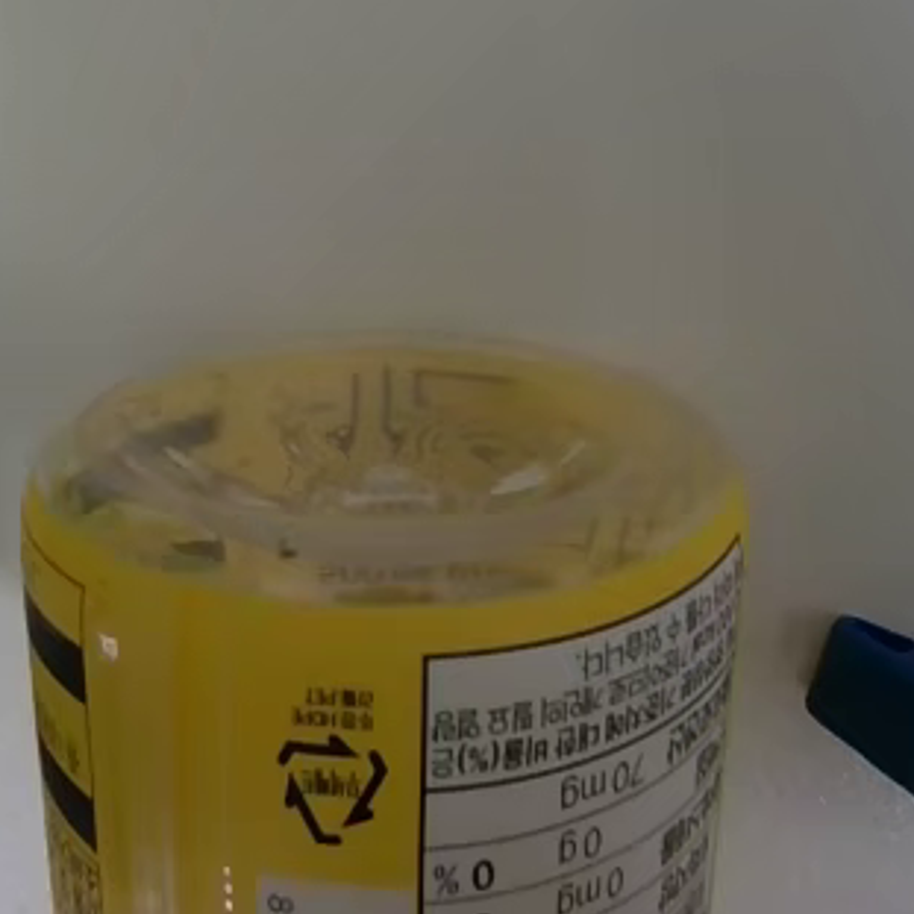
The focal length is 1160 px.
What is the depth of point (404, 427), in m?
0.131
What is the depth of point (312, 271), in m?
0.138
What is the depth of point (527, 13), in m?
0.124
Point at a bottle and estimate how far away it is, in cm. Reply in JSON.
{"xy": [380, 792], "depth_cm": 7.7}
